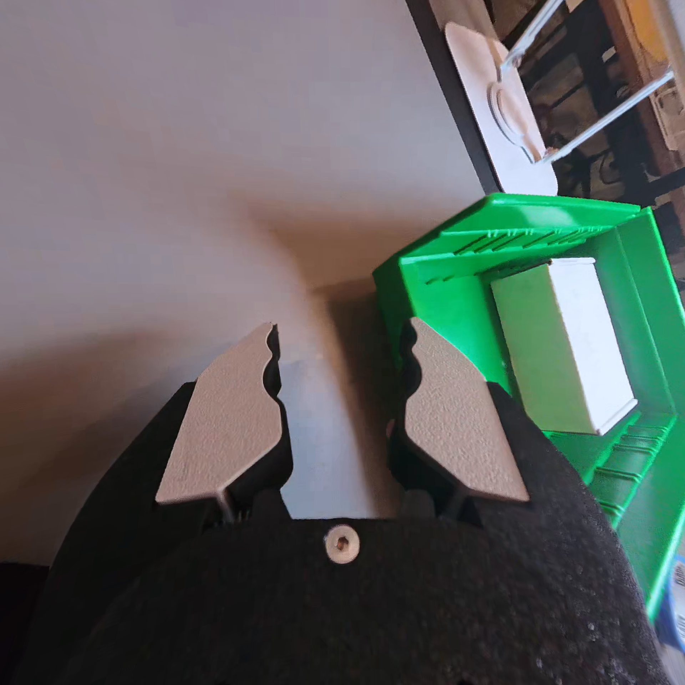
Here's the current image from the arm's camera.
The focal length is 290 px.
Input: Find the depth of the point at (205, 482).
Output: 63 mm from the camera.
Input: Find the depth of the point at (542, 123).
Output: 1535 mm from the camera.
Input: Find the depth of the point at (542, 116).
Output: 1546 mm from the camera.
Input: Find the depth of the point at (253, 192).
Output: 184 mm from the camera.
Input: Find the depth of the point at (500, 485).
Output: 62 mm from the camera.
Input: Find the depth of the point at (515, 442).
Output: 71 mm from the camera.
